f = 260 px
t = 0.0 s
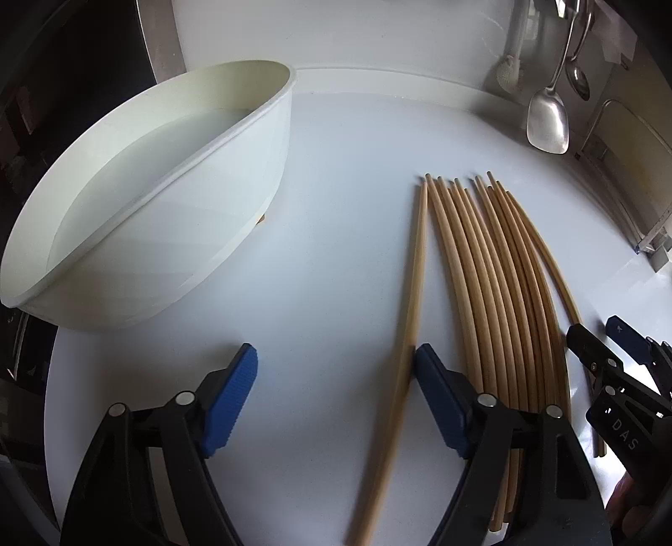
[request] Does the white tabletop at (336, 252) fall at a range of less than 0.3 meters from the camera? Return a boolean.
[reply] true
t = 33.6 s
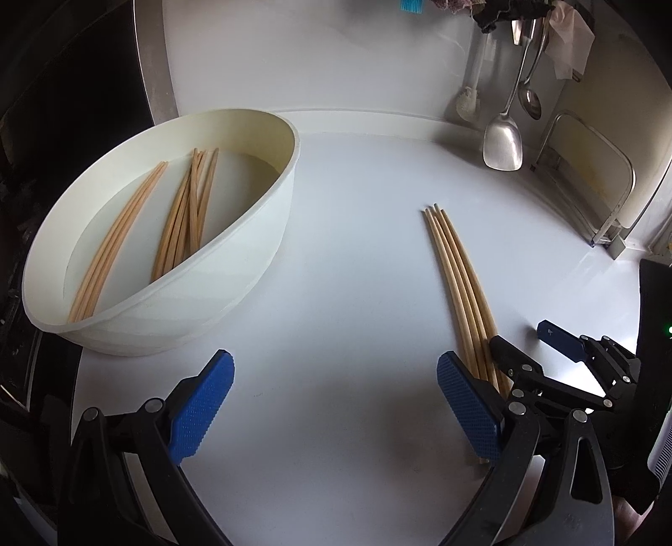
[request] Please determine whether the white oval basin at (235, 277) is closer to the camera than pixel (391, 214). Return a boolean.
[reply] true
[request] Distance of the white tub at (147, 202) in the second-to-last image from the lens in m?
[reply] approx. 0.064 meters
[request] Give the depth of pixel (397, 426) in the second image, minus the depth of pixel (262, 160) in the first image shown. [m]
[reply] 0.026 meters
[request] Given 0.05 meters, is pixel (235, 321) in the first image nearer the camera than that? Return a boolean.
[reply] false
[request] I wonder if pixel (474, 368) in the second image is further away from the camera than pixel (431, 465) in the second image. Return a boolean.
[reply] true
